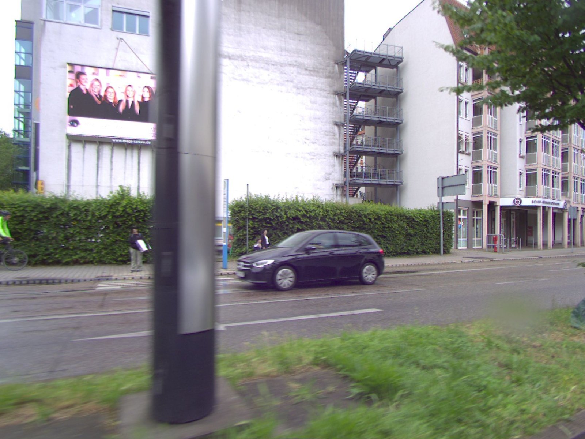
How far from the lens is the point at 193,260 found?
229 cm

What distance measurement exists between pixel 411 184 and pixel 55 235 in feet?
94.3

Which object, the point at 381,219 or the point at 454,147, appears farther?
the point at 454,147

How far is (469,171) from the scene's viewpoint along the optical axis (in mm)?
30714

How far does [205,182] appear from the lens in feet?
7.67

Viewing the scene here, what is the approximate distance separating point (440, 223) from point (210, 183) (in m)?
23.0

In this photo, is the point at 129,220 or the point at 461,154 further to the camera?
the point at 461,154

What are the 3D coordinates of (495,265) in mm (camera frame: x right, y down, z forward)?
(8964, 1932, 15804)

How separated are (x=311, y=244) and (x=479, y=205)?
27607 mm

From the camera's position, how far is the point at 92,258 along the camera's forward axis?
46.7 feet

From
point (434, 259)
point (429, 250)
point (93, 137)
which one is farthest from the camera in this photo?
point (93, 137)

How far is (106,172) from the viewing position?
1153 inches

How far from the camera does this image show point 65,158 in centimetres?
2852

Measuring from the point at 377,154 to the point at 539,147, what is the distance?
1523 centimetres

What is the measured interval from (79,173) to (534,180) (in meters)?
37.8

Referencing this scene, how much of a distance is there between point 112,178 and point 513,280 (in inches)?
1133

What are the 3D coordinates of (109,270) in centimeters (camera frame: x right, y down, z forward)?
(-631, 170, 1249)

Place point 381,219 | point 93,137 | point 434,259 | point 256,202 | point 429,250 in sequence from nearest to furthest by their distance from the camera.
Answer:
point 256,202 < point 434,259 < point 381,219 < point 429,250 < point 93,137

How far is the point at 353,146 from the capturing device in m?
33.2

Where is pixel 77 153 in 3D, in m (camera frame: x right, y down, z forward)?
(-17.04, -5.06, 28.76)

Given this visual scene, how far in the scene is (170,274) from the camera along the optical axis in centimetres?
1260

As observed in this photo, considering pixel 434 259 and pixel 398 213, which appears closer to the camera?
pixel 434 259

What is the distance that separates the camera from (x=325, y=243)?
10.3 m
